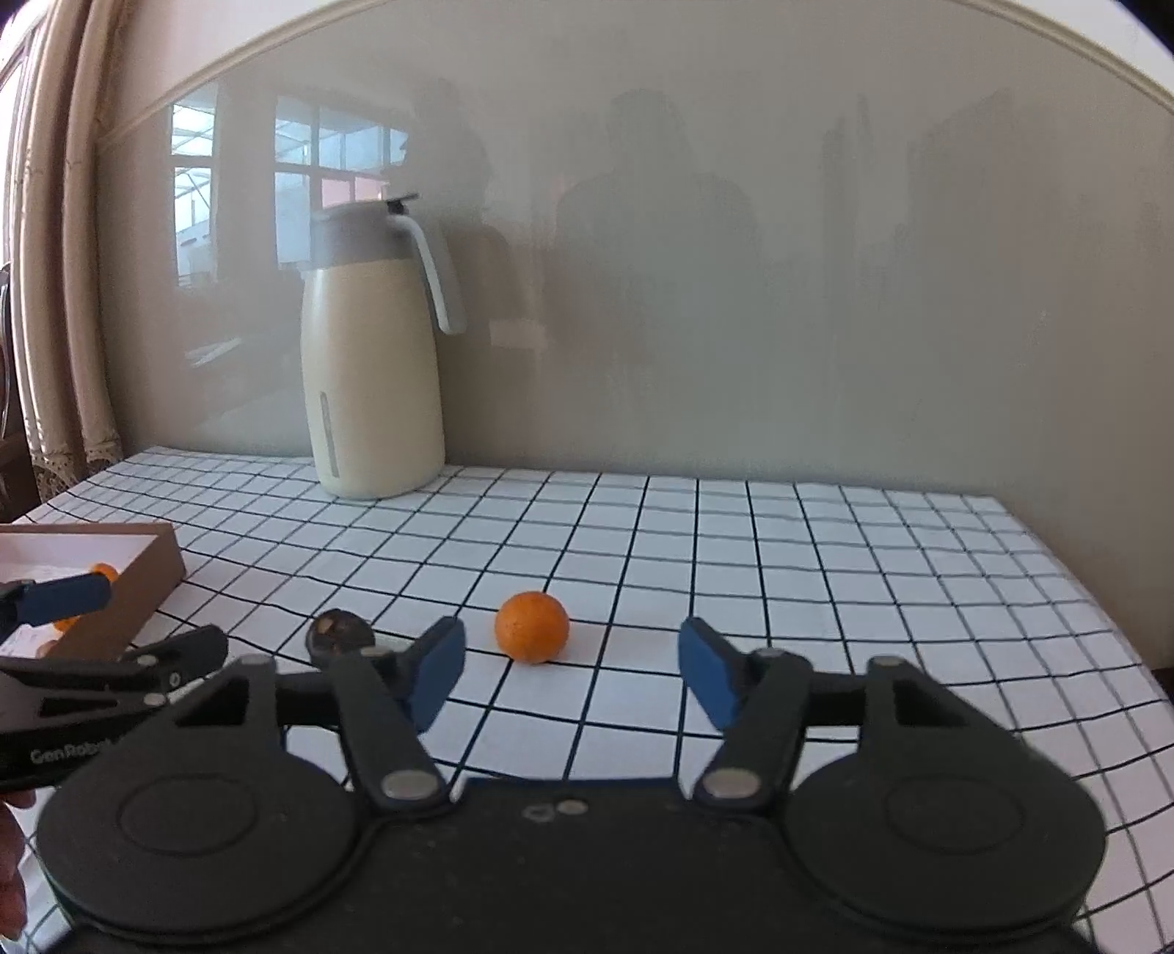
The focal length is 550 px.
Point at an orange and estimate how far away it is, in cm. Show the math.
Position in the image: (532, 627)
Edges: (494, 627), (569, 627)
Span in the image = 569 − 494 = 75 px
True span ≈ 3.8 cm
Distance from the camera = focal length × true span ÷ span in the image = 550 × 3.8 ÷ 75 = 27.9 cm
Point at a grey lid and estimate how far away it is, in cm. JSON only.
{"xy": [348, 233], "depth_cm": 39.8}
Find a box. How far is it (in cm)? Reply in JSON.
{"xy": [144, 555], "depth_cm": 30.1}
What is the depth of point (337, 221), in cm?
39.2
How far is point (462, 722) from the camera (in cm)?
24.4
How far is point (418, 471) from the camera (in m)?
0.492
